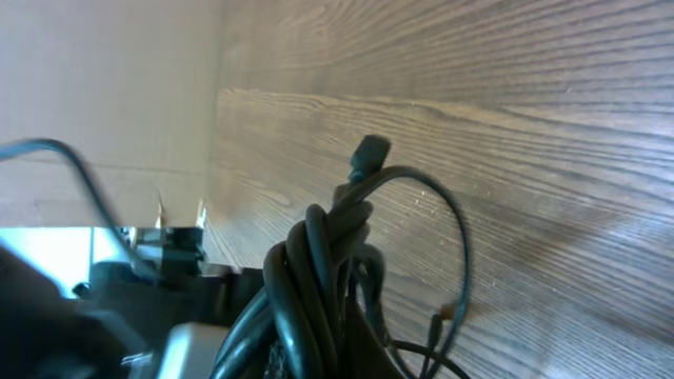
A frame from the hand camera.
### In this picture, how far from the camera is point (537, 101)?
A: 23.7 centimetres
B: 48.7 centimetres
A

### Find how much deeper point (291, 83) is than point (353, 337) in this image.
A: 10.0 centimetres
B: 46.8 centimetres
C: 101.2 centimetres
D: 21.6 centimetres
B

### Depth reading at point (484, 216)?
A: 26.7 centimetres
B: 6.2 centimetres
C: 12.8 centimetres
A

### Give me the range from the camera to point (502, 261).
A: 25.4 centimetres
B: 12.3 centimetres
A

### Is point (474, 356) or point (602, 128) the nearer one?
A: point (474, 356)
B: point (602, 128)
B

